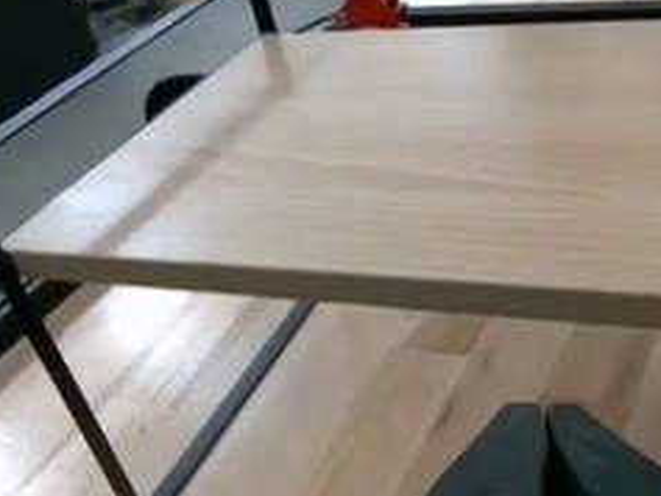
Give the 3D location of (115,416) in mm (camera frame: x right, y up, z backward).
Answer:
(-108, -88, -485)

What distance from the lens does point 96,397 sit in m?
0.503

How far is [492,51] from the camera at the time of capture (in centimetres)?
37.9

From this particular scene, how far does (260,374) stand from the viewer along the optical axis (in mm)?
477

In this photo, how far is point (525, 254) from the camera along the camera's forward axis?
25.4 centimetres

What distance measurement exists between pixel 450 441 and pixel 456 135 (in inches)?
5.87

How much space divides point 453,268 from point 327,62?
0.179 meters

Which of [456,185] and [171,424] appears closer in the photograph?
[456,185]

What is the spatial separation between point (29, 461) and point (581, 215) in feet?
1.068

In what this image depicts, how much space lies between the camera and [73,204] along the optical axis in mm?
348

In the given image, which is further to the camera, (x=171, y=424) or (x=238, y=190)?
(x=171, y=424)

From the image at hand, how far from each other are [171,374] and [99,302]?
0.338 ft

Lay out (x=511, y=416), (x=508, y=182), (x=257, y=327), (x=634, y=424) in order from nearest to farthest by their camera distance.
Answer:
(x=511, y=416)
(x=508, y=182)
(x=634, y=424)
(x=257, y=327)

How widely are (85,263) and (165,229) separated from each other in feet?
0.093

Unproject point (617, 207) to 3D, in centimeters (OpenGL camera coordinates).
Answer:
(8.6, 1.2, -26.1)

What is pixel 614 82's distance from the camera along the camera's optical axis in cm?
32.9

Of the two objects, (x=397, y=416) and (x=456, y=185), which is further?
(x=397, y=416)

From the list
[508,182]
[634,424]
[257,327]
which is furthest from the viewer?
[257,327]

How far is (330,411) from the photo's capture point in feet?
1.448

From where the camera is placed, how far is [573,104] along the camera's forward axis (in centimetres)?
32.2

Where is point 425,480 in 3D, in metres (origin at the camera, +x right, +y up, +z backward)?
(0.041, -0.101, -0.385)

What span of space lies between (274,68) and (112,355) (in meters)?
0.206

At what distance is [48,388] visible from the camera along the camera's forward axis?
20.38 inches
